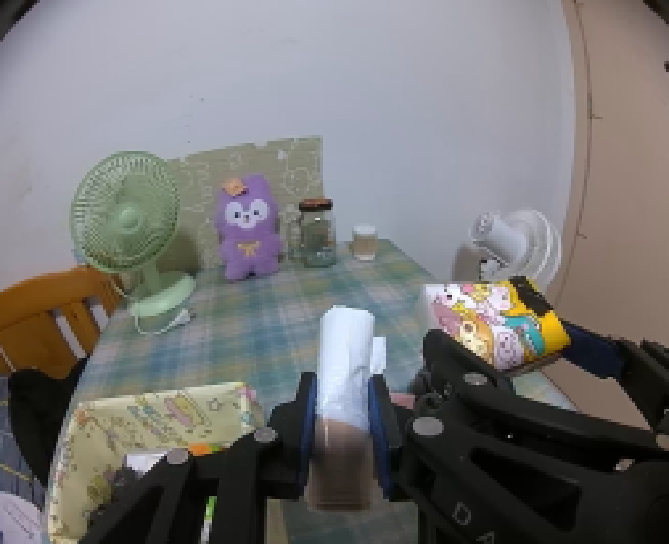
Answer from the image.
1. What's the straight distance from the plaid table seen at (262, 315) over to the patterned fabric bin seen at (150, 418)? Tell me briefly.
Around 28.1 cm, point to point.
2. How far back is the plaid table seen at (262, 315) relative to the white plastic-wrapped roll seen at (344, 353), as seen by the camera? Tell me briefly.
About 35.9 cm.
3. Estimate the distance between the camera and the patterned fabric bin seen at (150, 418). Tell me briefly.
Maybe 20.2 cm.
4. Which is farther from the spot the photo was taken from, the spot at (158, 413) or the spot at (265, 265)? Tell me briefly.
Farther: the spot at (265, 265)
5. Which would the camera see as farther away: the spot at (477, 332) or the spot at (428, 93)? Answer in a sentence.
That's the spot at (428, 93).
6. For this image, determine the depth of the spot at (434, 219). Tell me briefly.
79.7 cm or so.
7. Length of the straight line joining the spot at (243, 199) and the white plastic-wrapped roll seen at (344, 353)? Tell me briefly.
Roughly 53.4 cm in a straight line.
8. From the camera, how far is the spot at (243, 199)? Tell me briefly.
Depth: 57.3 cm.
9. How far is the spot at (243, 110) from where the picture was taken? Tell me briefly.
About 54.1 cm.
